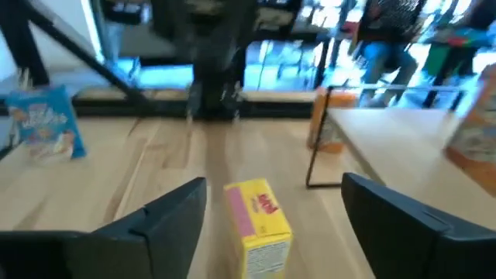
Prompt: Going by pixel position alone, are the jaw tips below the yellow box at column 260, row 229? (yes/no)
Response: No

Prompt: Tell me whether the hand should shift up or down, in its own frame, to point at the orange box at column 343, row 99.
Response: down

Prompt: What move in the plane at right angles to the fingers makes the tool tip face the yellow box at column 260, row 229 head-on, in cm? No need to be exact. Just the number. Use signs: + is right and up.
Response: [+0, -8]

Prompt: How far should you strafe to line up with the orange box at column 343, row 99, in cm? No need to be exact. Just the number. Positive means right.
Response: +15

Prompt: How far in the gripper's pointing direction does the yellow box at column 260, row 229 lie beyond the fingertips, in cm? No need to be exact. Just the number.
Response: 7

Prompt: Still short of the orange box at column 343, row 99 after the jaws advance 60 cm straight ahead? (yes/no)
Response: No

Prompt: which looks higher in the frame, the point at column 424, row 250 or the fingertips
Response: The fingertips

